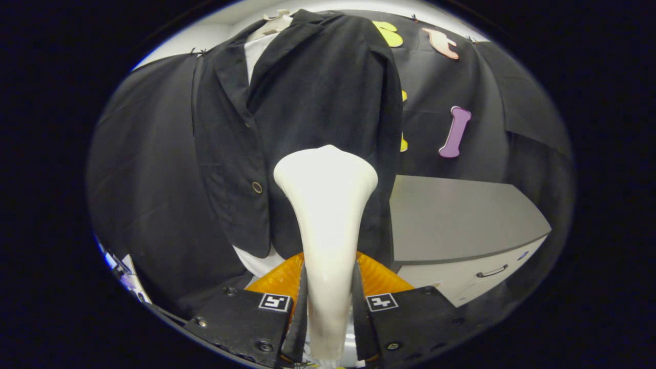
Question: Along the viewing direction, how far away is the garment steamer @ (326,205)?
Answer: Estimated at 0.123 m.

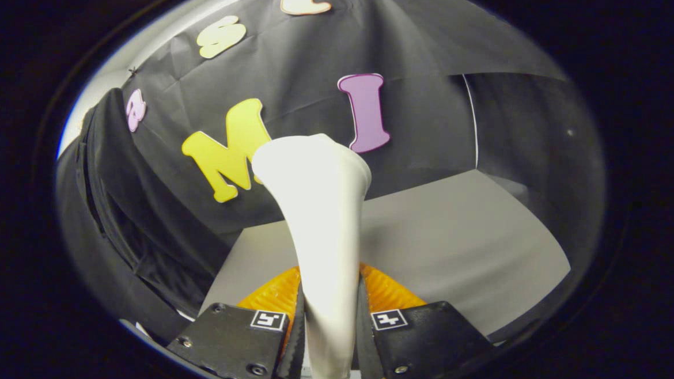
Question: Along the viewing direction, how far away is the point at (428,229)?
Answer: Estimated at 0.206 m.

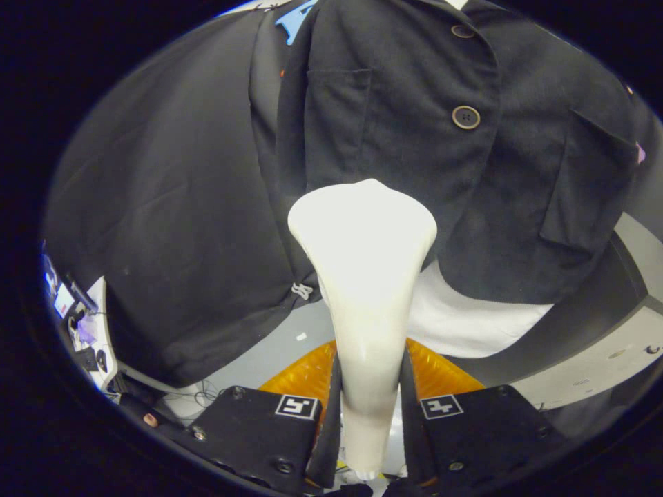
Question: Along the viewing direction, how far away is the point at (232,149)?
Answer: Estimated at 0.653 m.

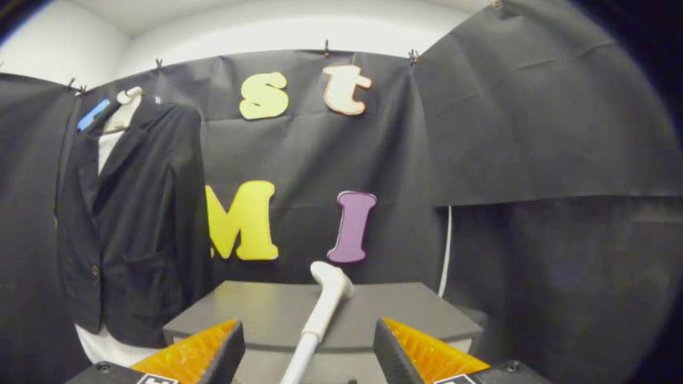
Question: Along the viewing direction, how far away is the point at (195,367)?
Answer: Estimated at 0.067 m.

